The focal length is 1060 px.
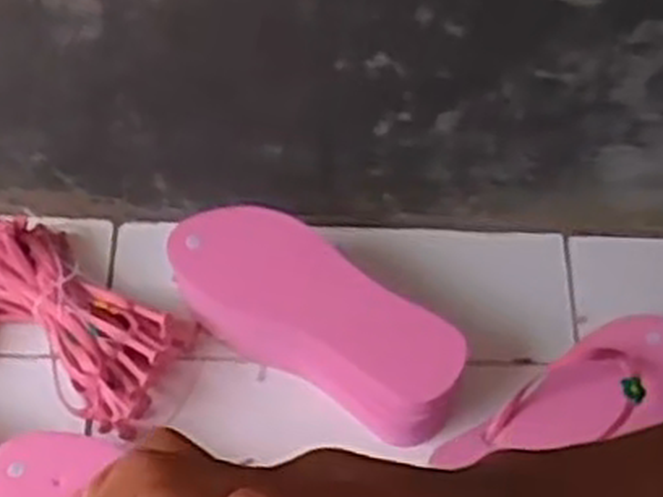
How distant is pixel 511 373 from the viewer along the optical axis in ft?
2.78

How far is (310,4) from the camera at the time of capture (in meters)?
0.73

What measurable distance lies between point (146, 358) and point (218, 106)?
20.0 centimetres

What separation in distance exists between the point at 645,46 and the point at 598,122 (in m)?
0.08

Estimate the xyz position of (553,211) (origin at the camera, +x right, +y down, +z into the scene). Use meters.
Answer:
(0.188, -0.031, 0.901)

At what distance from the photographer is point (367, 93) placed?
795 mm

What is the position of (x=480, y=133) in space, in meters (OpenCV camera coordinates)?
(0.114, -0.088, 0.821)

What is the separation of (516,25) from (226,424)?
366mm

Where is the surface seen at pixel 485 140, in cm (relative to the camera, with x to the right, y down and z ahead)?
(11.9, -8.3, 82.7)

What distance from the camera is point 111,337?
2.647ft

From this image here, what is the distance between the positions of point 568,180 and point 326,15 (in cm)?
25.5

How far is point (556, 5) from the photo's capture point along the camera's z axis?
0.72m

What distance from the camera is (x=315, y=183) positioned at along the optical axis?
2.886ft

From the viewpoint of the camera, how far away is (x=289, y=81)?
789 millimetres

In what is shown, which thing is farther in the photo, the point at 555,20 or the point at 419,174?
the point at 419,174

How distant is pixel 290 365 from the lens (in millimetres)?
827

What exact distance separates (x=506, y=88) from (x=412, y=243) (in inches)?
7.08

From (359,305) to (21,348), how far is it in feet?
0.94

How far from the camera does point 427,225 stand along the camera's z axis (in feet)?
3.01
